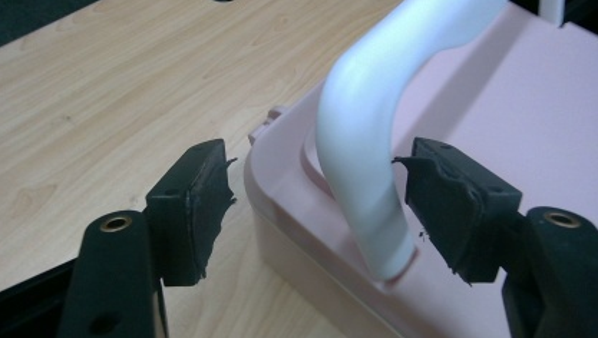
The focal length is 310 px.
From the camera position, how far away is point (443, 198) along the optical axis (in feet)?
0.281

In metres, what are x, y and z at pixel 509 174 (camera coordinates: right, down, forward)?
(0.107, 0.003, 0.157)

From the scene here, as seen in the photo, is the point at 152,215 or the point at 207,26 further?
the point at 207,26

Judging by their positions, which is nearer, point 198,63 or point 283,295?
point 283,295

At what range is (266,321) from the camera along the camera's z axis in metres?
0.234

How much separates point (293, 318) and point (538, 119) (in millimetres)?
208

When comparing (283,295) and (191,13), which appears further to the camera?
(191,13)

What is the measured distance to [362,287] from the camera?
125mm

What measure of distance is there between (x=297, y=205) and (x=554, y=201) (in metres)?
0.128

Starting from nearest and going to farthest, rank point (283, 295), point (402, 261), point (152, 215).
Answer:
point (152, 215)
point (402, 261)
point (283, 295)

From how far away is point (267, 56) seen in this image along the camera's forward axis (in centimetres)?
36.4

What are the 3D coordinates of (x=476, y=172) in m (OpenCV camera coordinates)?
(0.046, 0.001, 0.081)

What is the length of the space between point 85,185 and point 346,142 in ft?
0.899

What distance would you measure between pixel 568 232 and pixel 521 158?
4.56 inches

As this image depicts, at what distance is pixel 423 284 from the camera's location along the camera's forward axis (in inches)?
4.56

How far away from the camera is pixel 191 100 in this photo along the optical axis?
1.060ft

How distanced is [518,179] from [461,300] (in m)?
0.087

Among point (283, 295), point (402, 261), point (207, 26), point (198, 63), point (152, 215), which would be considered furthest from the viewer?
point (207, 26)

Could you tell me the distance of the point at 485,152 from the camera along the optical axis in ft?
0.532

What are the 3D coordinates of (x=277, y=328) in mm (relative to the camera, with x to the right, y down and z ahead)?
(-16, 120, 233)

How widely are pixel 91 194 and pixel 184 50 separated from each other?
0.187 metres

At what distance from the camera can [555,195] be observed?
0.504 feet

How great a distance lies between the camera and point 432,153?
9.3 centimetres
